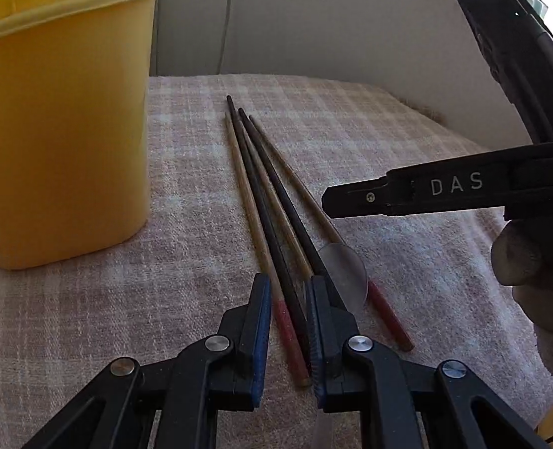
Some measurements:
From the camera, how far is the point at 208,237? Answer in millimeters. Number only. 203
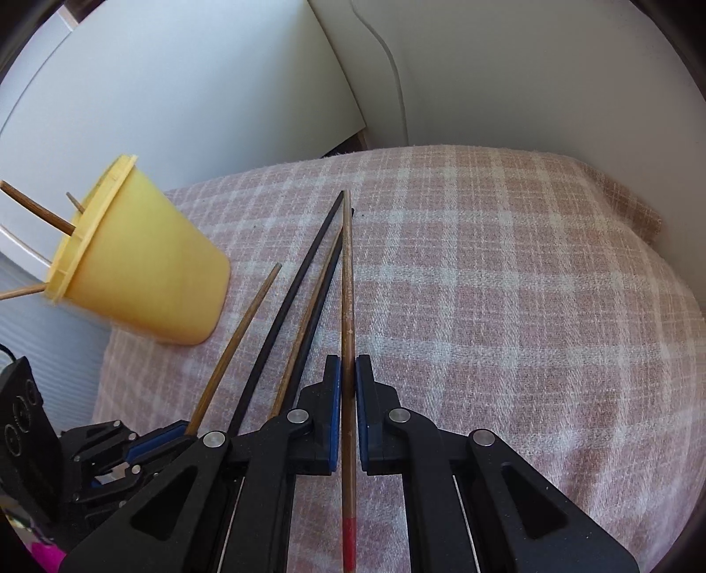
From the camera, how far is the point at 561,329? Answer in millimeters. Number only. 117
